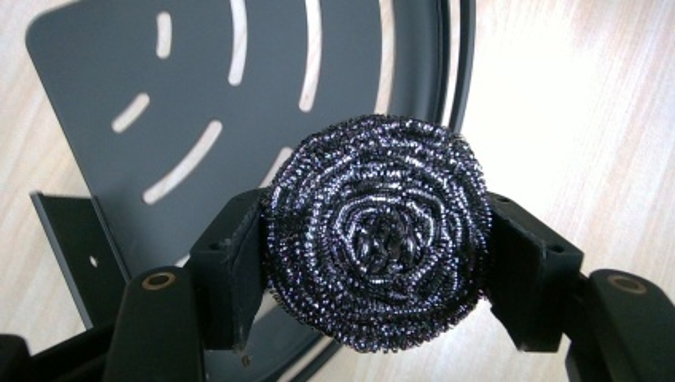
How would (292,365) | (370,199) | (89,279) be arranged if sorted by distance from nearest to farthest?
1. (370,199)
2. (89,279)
3. (292,365)

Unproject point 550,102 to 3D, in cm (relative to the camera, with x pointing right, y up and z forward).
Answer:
(11.9, 5.0, 19.3)

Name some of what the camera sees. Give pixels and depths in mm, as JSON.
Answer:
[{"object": "dark grey tray", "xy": [96, 96], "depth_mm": 181}]

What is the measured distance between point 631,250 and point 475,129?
0.11 metres

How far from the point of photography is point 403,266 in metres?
0.08

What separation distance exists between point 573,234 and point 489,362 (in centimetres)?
8.4

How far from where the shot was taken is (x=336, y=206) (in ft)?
0.27

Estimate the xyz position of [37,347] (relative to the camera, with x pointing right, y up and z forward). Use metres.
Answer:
(-0.152, -0.079, 0.174)

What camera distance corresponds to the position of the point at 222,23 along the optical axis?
18.6 centimetres

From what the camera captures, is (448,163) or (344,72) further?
(344,72)

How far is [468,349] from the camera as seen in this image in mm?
183

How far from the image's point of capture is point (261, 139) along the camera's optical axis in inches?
7.26

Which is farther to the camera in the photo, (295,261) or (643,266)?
(643,266)

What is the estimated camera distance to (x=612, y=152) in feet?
0.63

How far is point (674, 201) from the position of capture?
0.19m

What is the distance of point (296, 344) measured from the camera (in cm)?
17.9

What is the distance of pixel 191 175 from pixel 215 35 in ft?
0.25

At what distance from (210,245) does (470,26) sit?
187 millimetres
